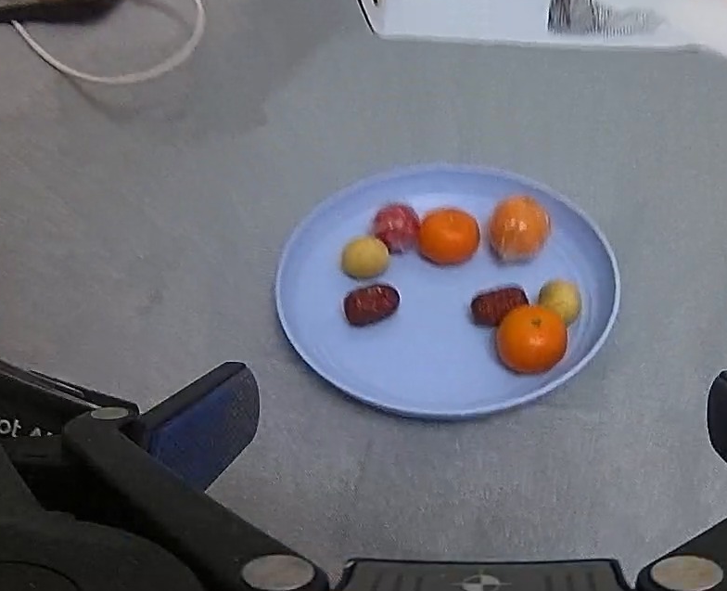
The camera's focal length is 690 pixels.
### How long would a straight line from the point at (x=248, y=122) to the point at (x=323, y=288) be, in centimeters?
They're about 15.8 centimeters apart.

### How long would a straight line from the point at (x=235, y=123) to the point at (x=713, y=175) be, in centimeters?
They're about 35.3 centimeters apart.

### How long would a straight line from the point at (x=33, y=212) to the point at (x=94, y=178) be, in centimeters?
They're about 4.8 centimeters apart.

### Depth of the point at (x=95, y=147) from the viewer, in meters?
The depth is 0.387 meters.

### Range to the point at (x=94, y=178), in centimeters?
Maybe 38.2 centimeters.

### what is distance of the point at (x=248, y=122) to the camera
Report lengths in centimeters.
Estimated at 49.9 centimeters.

